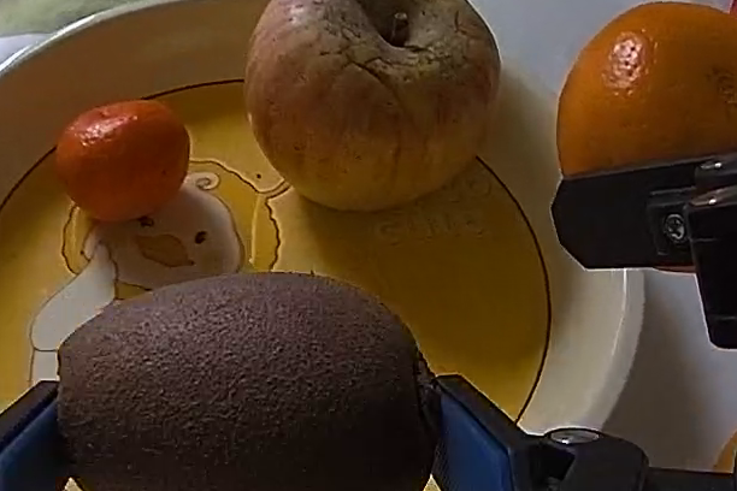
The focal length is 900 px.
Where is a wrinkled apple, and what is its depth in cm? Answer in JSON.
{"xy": [371, 81], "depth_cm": 21.7}
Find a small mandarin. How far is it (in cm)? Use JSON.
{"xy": [123, 159], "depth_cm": 24.2}
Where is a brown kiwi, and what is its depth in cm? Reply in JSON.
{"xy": [251, 414], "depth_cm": 12.3}
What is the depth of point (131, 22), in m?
0.284
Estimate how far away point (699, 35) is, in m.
0.155
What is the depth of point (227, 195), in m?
0.267
